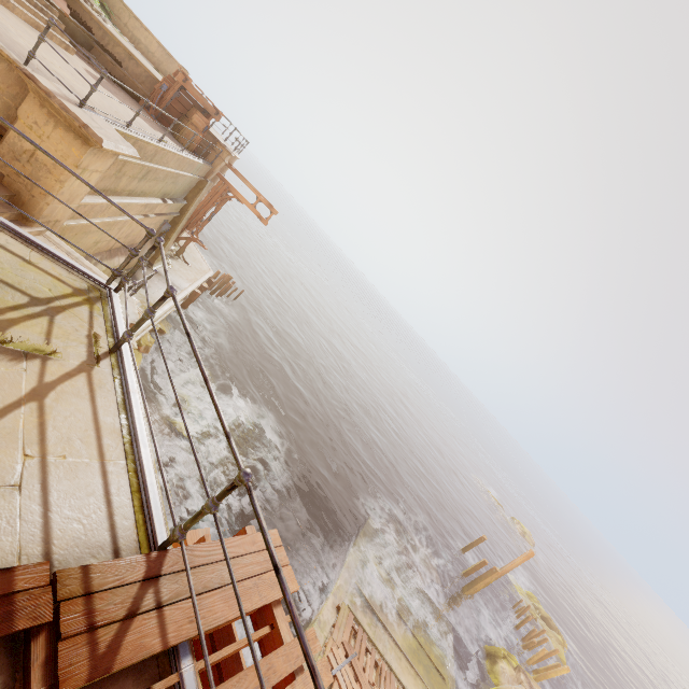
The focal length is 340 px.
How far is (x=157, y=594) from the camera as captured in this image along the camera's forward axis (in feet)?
7.63

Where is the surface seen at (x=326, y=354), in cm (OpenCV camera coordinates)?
(-221, 127, 4294)

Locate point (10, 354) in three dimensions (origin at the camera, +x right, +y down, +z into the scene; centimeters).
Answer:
(-277, 8, 285)

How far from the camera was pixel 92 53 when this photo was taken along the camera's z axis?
1206 cm

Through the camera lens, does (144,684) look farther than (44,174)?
No

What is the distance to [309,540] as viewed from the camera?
16.1 metres

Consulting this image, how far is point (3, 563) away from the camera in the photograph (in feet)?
6.41

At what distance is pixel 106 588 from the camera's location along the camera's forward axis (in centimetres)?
213

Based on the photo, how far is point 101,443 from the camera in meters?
2.92

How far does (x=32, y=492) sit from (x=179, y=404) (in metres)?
1.06

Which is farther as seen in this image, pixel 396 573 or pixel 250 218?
pixel 250 218

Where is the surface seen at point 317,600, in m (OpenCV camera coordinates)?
(-1.07, 9.96, 13.41)

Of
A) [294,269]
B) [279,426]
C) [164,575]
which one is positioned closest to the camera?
[164,575]

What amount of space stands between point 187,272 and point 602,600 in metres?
105

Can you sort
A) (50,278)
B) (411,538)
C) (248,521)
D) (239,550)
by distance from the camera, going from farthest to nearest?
(411,538) > (248,521) > (50,278) > (239,550)

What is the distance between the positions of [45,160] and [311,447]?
19607mm

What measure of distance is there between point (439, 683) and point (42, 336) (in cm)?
1972

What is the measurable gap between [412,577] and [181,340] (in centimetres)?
1892

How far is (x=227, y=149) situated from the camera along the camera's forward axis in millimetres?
16547

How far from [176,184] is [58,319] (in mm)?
13387

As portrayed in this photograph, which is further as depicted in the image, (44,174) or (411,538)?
(411,538)

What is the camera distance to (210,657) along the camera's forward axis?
2381 mm

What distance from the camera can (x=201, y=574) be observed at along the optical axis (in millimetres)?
2656
